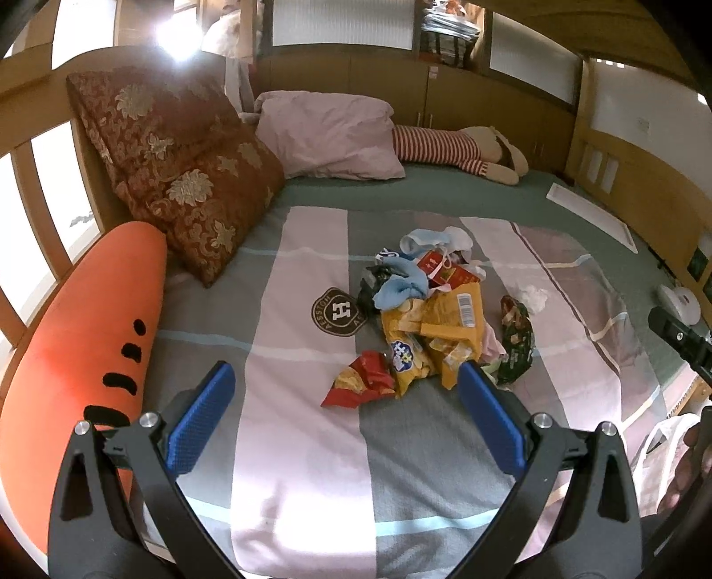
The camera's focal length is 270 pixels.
Point (204, 138) from point (346, 389), distance in centimeters? Answer in JSON. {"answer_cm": 48.4}
Range to point (204, 138) in centimeters? Answer in JSON. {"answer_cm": 40.6}
Depth of point (432, 266) from the viewer in centimeters? Answer in JSON. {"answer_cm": 38.8}
I need to know if point (321, 228) is closer than 30 centimetres to the camera. Answer in JSON. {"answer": false}
What's the camera depth reading for point (346, 389) in centimeters? Answer in JSON. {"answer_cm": 26.3}
I need to know if point (405, 331) is closer than 20 centimetres to the camera. Answer in JSON. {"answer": false}
What's the camera depth reading for point (439, 168) in centimeters? Answer in JSON. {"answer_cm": 93.8}
What is the distance between point (321, 228) and point (405, 331), measured point to point in centimeters? Answer in JSON. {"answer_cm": 32.7}
